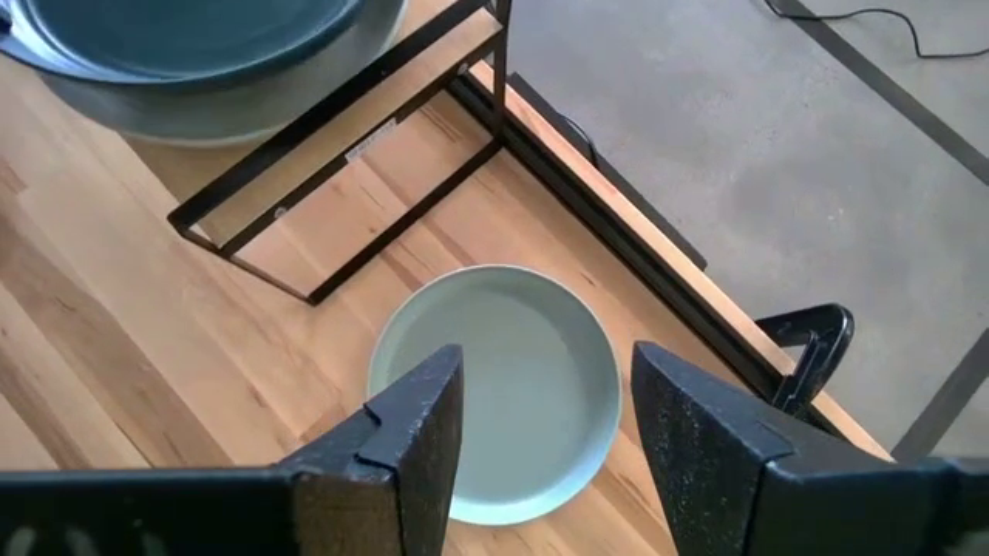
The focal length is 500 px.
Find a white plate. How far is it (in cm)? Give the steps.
Location: (541, 369)
Edges: (433, 281), (574, 493)
Size in the image = sqrt((574 - 433)**2 + (493 - 281)**2) = 255 px
True size ~ 18.8 cm
Distance from the camera = focal length * true size / size in the image = 500 * 18.8 / 255 = 36.9 cm
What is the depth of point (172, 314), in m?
0.38
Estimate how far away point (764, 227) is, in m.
1.37
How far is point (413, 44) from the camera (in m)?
0.25
